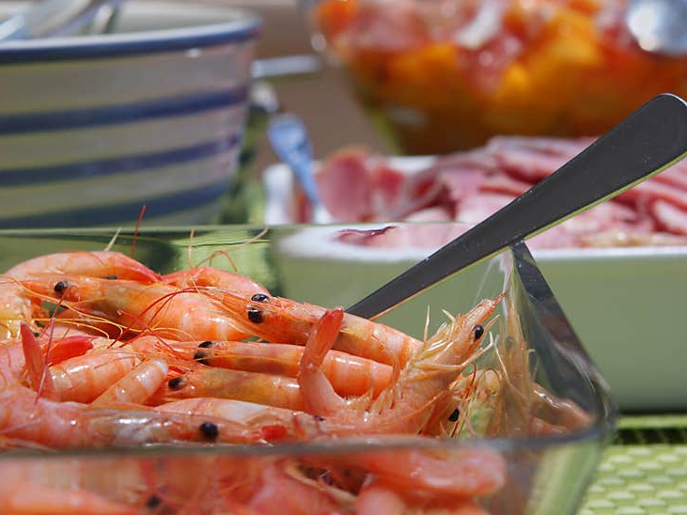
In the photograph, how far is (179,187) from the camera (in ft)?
2.40

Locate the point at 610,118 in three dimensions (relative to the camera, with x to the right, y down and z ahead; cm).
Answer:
(25, -13, 100)

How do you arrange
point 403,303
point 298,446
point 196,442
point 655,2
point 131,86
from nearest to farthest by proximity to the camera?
point 298,446 → point 196,442 → point 403,303 → point 131,86 → point 655,2

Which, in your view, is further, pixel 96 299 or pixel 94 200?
pixel 94 200

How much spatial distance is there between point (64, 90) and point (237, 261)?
23 cm

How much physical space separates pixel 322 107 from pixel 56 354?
2.36 meters

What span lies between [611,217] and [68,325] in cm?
40

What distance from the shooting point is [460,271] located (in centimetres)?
47

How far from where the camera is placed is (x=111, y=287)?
1.62ft

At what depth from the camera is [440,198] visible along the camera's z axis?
80 centimetres

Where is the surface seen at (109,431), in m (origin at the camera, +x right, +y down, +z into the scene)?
(-0.08, 0.06, 0.37)

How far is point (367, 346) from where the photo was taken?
447 mm

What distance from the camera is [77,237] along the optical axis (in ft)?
1.70

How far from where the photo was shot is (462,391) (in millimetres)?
428

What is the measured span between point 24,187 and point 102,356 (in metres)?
0.27

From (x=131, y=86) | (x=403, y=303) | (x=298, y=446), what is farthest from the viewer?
(x=131, y=86)

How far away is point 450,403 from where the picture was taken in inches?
16.4

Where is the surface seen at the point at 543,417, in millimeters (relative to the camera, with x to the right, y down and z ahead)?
(63, 50, 338)

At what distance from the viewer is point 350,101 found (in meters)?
2.68

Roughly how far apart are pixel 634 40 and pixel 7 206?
0.57 m

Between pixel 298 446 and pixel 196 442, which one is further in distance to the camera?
pixel 196 442

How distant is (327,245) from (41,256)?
133 mm
